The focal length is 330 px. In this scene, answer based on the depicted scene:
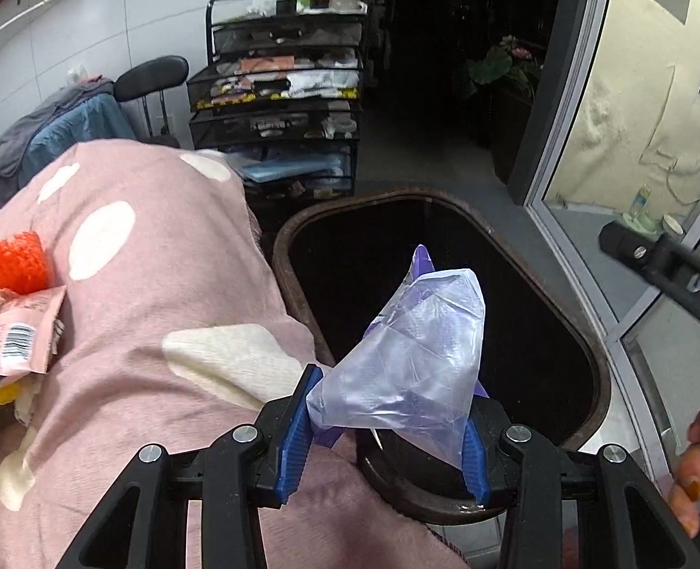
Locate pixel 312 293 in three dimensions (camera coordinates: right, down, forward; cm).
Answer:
(-4.1, 1.0, 36.3)

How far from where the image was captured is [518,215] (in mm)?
1439

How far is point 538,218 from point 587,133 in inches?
19.48

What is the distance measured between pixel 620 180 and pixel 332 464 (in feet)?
6.416

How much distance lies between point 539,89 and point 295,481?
5.338ft

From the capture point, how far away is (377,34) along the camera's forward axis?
7.932ft

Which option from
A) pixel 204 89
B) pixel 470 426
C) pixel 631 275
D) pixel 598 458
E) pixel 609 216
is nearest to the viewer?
pixel 598 458

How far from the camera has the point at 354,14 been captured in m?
0.515

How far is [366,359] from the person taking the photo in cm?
9.6

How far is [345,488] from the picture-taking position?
0.468 feet

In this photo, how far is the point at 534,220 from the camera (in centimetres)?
140.9

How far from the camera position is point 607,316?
95.8 centimetres

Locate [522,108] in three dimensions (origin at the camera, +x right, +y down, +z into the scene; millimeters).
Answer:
(905, -960, 1441)

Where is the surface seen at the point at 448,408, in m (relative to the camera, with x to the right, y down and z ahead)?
(0.026, 0.034, 0.084)

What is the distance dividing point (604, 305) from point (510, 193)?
807 mm

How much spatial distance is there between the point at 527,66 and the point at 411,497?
7.620ft

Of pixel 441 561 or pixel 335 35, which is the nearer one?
pixel 441 561

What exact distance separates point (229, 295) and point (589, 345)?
0.908 ft

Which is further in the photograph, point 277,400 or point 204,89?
point 204,89

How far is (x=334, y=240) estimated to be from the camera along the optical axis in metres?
0.346

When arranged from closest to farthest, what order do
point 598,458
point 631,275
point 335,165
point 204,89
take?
1. point 598,458
2. point 204,89
3. point 335,165
4. point 631,275

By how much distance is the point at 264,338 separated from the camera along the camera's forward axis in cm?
16.4

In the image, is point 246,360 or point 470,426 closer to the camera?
point 470,426
